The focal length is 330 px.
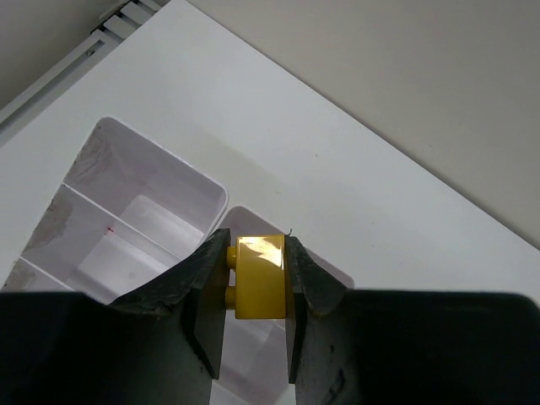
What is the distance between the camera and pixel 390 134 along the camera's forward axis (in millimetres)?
406

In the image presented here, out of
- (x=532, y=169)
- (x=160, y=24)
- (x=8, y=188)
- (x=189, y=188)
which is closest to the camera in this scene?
(x=189, y=188)

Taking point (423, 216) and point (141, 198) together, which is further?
point (423, 216)

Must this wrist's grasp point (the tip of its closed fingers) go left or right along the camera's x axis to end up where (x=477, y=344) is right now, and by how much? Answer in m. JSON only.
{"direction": "right", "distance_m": 0.025}

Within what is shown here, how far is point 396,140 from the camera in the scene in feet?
1.346

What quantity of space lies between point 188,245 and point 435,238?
284 millimetres

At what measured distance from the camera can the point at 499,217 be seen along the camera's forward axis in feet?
1.374

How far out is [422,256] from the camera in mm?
380

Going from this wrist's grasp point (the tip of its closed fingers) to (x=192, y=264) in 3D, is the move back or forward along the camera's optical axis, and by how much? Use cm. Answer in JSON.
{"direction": "back", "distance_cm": 4.4}

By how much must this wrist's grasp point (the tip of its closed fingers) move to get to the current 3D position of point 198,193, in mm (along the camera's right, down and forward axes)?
(-44, -25, 86)

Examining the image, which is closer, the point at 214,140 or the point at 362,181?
the point at 214,140

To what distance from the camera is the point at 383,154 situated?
0.408m

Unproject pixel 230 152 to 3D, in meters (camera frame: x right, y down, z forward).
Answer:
(-0.043, -0.058, 0.361)

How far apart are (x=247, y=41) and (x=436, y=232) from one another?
0.327m

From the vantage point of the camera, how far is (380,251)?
0.369 metres

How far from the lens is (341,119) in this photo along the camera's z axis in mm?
409

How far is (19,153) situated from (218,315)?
12.12 inches

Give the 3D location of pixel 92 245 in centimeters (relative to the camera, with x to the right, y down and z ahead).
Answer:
(-15.8, 3.6, 29.3)

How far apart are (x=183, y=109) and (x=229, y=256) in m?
0.277

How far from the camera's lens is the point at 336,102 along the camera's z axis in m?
0.412

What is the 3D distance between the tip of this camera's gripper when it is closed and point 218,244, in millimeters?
25

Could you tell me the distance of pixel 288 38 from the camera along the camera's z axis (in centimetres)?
37.2

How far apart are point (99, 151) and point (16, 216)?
0.467 ft

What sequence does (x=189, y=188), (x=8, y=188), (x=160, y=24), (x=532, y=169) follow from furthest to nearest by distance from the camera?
(x=160, y=24) → (x=532, y=169) → (x=8, y=188) → (x=189, y=188)

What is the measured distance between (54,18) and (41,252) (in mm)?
276

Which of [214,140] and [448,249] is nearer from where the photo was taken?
[214,140]

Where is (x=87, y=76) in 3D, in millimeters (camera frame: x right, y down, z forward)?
(-194, -137, 348)
